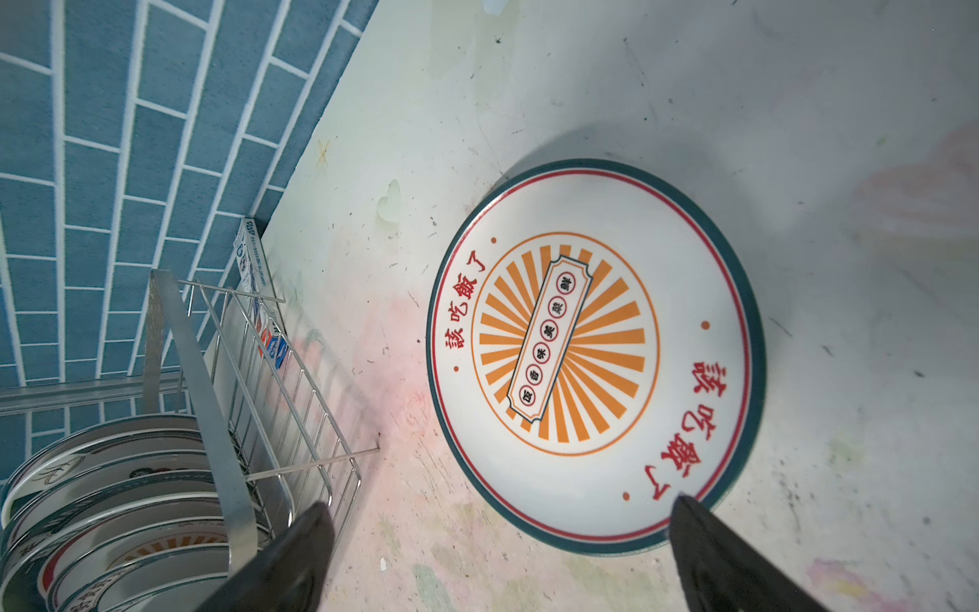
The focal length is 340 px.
Query: left or right to line up w/ the sunburst plate at (593,350)?
Result: Right
Query: how far do the fingers have to go forward to get to the sunburst plate at (593,350)
Answer in inches. No need to be exact.
Result: ~3 inches
